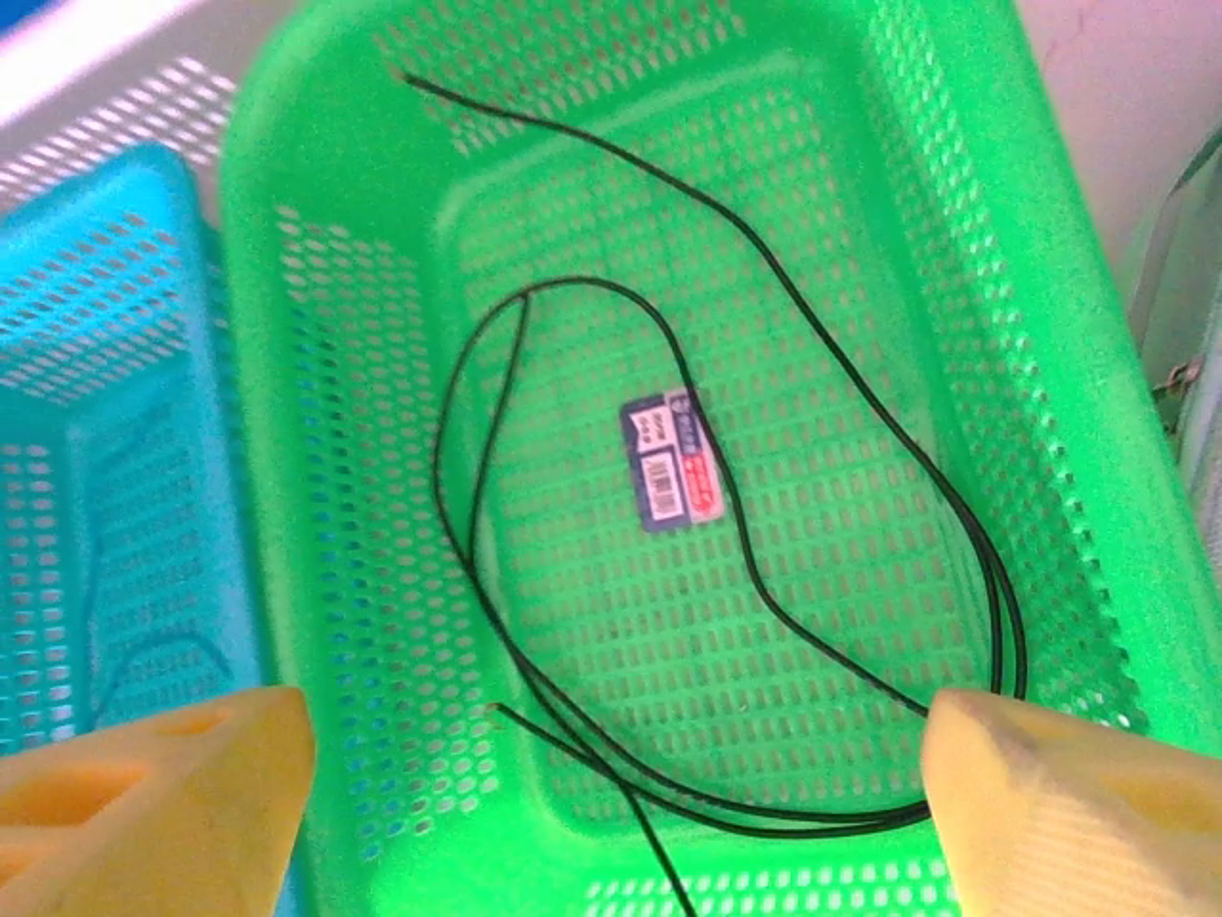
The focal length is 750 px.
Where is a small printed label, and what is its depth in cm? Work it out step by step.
Location: (673, 463)
Endpoints: (658, 396), (686, 527)
Apparent size = √((686 - 658)² + (527 - 396)²) = 134 px
Real size ≈ 5.4 cm
Distance from the camera = focal length × real size / apparent size = 750 × 5.4 / 134 = 30.2 cm
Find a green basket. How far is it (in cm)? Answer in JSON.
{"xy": [881, 134], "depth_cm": 26.9}
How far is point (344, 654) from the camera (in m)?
0.27
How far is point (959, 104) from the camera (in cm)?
19.8
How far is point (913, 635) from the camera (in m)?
0.26
